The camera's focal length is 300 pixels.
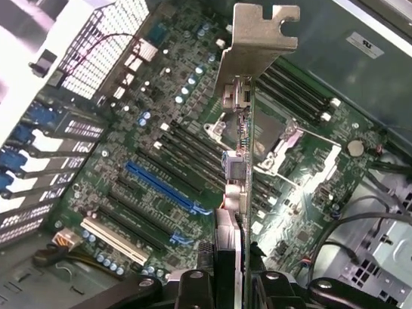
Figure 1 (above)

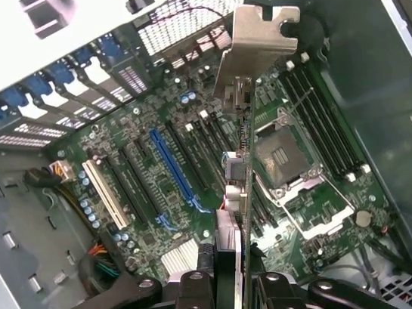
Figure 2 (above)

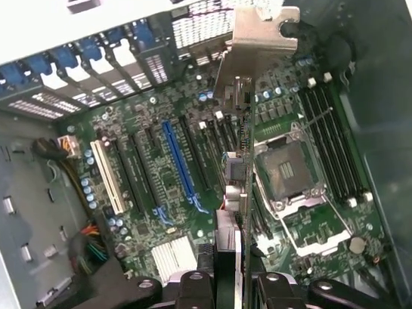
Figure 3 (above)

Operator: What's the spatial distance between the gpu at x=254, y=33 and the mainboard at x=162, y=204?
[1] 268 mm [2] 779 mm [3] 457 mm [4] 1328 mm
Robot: [1]
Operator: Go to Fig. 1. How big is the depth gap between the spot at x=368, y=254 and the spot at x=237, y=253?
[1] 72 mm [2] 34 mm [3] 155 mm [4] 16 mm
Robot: [3]
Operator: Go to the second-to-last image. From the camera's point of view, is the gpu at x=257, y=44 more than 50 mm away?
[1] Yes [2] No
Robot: [1]
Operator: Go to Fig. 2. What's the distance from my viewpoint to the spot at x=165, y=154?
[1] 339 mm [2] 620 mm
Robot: [1]
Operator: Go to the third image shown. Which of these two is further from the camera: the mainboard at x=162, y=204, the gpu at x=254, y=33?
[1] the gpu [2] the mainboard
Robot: [2]
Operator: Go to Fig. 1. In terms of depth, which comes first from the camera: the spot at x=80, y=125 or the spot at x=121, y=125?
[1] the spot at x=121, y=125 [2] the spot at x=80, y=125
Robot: [2]
